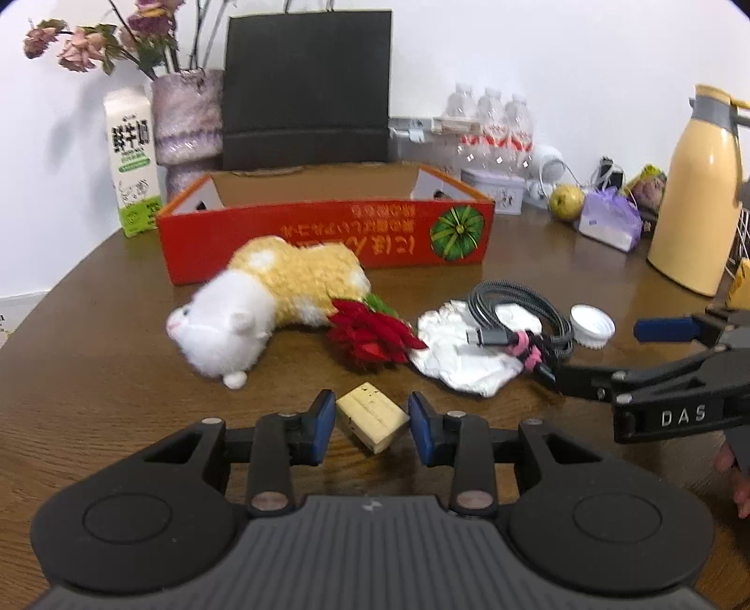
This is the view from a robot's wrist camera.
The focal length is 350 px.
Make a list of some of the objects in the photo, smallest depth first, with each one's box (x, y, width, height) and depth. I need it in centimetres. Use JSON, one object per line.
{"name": "red rose", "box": [328, 299, 100, 64], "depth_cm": 19.0}
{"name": "crumpled white tissue", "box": [410, 301, 132, 96], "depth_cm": 20.2}
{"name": "plush toy", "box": [166, 236, 204, 153], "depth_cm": 21.8}
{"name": "white bottle cap", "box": [570, 305, 45, 45], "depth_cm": 23.7}
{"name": "black braided cable", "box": [467, 280, 106, 82], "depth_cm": 25.4}
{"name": "red cardboard box", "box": [157, 163, 337, 121], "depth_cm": 30.8}
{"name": "milk carton", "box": [104, 88, 58, 149], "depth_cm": 36.3}
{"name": "black paper bag", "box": [223, 11, 169, 159], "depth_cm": 43.2}
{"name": "purple tissue pack", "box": [578, 187, 64, 65], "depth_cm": 45.5}
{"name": "plastic water bottle", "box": [444, 83, 33, 36], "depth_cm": 55.3}
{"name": "plastic water bottle", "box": [506, 94, 28, 80], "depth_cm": 57.6}
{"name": "plastic water bottle", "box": [478, 88, 32, 85], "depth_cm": 57.9}

